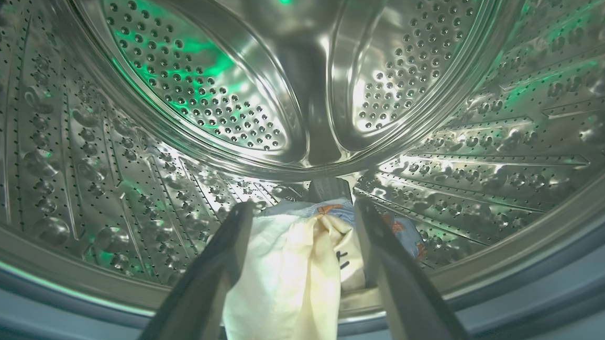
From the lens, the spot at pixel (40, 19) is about 239 mm away.
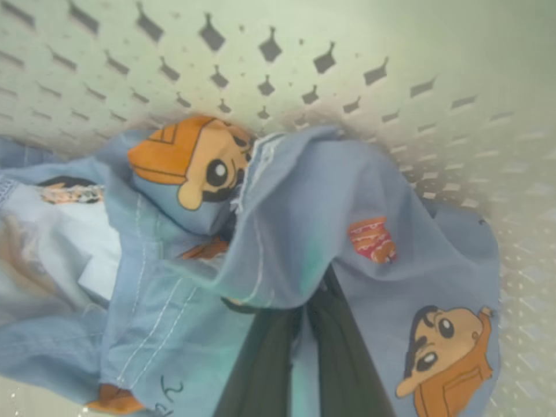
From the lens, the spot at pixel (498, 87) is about 57 mm away.
